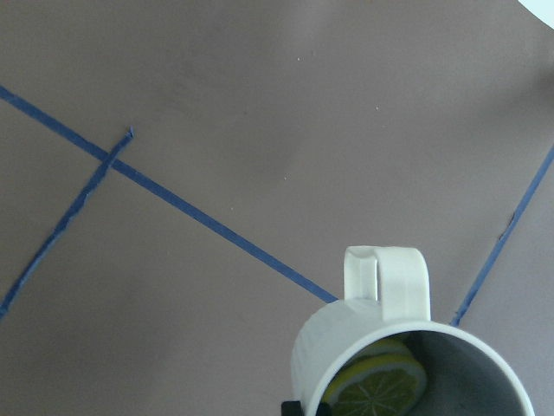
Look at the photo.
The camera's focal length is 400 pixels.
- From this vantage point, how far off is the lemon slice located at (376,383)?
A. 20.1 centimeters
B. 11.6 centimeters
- A. 20.1 centimeters
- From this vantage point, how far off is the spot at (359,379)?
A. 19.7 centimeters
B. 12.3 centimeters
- A. 19.7 centimeters
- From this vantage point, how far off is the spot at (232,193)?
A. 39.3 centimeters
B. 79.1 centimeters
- A. 39.3 centimeters
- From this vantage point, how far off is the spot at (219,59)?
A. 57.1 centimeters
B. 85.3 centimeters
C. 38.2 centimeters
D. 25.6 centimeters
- C. 38.2 centimeters
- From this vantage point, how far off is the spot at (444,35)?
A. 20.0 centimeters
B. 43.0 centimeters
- B. 43.0 centimeters
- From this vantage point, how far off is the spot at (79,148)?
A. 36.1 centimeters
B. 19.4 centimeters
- A. 36.1 centimeters
